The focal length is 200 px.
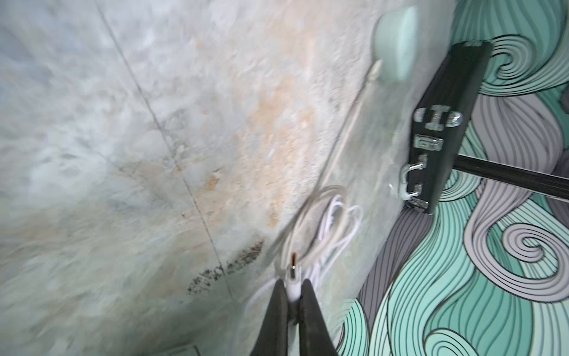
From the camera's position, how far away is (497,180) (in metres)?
0.51

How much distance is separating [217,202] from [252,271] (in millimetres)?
73

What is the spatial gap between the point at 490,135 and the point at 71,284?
2.325ft

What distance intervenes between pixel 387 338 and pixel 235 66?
555 mm

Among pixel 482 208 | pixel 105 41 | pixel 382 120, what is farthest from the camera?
pixel 482 208

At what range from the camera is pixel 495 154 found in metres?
0.50

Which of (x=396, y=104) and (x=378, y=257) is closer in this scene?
(x=396, y=104)

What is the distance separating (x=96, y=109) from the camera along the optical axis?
2.75 inches

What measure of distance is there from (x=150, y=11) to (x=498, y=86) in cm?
59.8

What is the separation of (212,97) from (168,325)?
0.409 feet

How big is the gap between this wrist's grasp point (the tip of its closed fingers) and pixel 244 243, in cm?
5.9

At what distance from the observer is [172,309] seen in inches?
4.61

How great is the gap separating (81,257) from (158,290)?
41 mm

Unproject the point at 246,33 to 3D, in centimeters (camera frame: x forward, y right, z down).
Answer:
(9.9, -2.2, -6.6)

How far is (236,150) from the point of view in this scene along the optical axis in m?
0.12

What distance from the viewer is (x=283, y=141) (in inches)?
5.56

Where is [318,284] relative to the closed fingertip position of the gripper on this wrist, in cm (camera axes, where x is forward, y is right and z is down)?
(18.0, 3.9, 8.8)

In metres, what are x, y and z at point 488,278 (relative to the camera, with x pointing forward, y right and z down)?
(0.430, 0.428, 0.207)

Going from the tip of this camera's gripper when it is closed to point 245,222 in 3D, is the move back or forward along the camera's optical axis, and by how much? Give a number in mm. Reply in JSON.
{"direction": "forward", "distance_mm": 43}

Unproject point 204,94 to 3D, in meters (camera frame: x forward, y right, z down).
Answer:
(0.094, -0.040, -0.036)

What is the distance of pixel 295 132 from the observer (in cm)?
14.7

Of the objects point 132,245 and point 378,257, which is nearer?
point 132,245

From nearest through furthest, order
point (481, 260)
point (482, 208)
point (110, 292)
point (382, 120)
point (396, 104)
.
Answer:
point (110, 292), point (382, 120), point (396, 104), point (481, 260), point (482, 208)

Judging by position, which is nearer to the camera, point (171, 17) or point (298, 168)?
point (171, 17)

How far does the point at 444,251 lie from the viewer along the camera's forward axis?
1.567 ft

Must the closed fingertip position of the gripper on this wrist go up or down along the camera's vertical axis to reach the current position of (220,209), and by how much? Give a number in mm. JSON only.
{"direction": "up", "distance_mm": 32}

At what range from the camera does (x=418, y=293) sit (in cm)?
45.4
